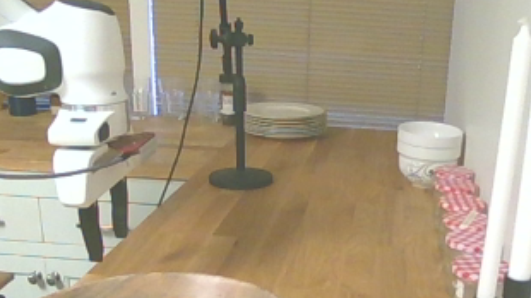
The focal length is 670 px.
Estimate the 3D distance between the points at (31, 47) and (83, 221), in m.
0.236
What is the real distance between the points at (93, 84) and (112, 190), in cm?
18.9
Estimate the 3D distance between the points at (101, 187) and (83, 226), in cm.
6.1
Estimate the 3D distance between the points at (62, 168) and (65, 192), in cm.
3.1
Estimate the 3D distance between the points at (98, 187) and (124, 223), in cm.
12.9
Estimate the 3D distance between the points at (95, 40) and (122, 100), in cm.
8.7
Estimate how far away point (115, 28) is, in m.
0.875
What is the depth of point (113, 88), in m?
0.890
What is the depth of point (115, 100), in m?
0.893
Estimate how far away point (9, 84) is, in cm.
85.2
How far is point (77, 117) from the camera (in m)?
0.876
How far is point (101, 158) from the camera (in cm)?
91.4
